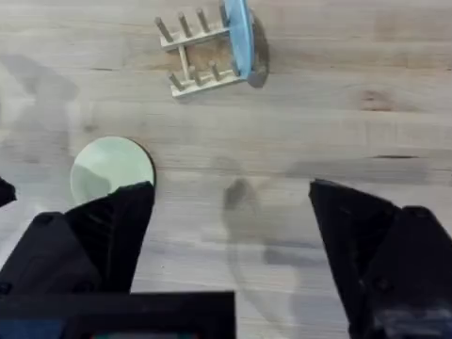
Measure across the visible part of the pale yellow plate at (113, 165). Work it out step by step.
True size ≈ 11.2 cm
Opposite edges: (71, 176), (148, 155)
Apparent size = sqrt((148 - 71)^2 + (176 - 155)^2) = 80 px
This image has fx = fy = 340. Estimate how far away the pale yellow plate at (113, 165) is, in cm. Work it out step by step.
Distance from the camera = focal length * true size / apparent size = 340 * 11.2 / 80 = 47.6 cm
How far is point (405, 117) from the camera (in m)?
0.435
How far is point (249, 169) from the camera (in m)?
0.450
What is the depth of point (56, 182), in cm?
47.4
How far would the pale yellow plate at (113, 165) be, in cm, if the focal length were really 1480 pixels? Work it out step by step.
Distance from the camera = focal length * true size / apparent size = 1480 * 11.2 / 80 = 207.2 cm
